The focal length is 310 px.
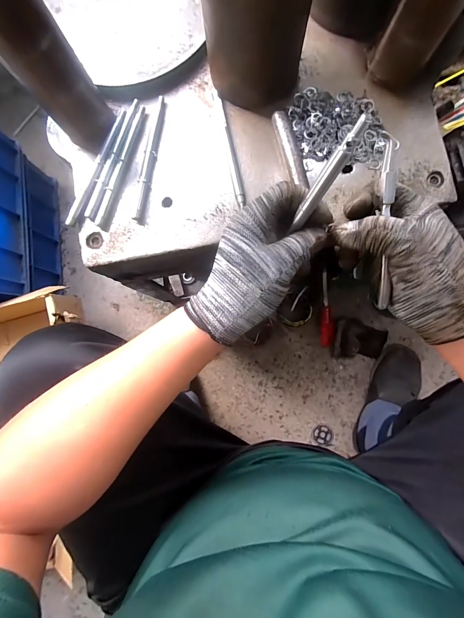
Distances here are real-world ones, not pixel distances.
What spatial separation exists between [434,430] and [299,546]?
246 mm

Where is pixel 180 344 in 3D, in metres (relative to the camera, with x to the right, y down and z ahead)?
(-0.044, 0.029, 0.268)

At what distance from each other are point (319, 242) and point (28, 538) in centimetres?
33.3

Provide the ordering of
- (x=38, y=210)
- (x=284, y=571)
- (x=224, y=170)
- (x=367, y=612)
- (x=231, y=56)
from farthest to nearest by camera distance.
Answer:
(x=38, y=210)
(x=224, y=170)
(x=231, y=56)
(x=284, y=571)
(x=367, y=612)

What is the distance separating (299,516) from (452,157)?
524 millimetres

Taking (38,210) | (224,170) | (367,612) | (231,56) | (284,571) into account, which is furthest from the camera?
(38,210)

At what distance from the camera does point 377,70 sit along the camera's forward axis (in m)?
0.375

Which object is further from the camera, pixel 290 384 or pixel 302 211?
pixel 290 384

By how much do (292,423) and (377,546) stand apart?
511 mm

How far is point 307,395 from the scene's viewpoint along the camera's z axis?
2.583 feet

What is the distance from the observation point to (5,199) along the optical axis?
0.653m

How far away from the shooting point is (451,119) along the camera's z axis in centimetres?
44.1

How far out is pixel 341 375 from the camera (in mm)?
788

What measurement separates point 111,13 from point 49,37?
0.588ft

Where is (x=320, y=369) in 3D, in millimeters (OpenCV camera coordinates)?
(216, 146, 789)

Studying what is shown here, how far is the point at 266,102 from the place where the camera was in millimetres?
363

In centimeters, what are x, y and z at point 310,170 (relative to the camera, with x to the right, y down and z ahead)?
(9.6, -17.1, 37.6)

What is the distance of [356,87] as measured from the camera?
0.382 metres

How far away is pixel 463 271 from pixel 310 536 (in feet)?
0.814

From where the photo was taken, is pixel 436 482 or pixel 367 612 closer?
pixel 367 612

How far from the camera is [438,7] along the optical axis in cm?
29.1

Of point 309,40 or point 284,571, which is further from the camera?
point 309,40

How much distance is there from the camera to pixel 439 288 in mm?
235
